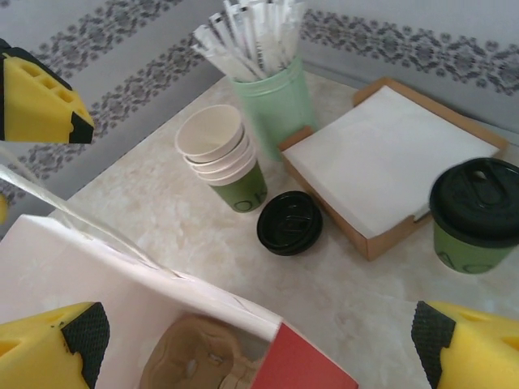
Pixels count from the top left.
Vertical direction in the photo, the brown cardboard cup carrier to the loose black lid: up.
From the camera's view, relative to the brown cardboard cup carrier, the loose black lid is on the right.
